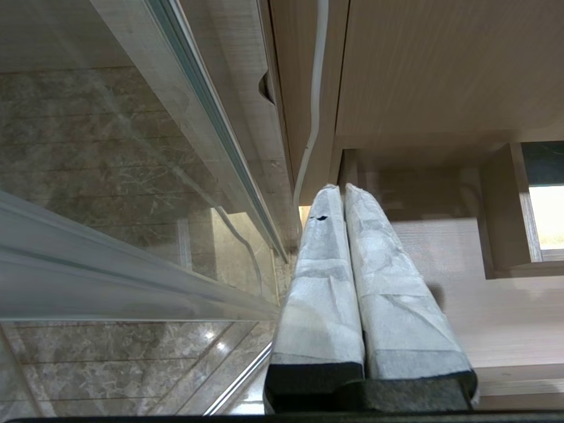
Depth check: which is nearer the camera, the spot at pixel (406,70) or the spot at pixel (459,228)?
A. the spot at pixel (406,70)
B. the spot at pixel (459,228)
A. the spot at pixel (406,70)
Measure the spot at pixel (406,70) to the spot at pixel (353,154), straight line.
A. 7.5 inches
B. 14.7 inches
A. 7.5 inches
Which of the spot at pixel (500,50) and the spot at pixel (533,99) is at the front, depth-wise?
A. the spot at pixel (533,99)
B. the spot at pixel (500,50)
B. the spot at pixel (500,50)
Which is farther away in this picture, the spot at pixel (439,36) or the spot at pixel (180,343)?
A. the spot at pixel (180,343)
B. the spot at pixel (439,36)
A. the spot at pixel (180,343)
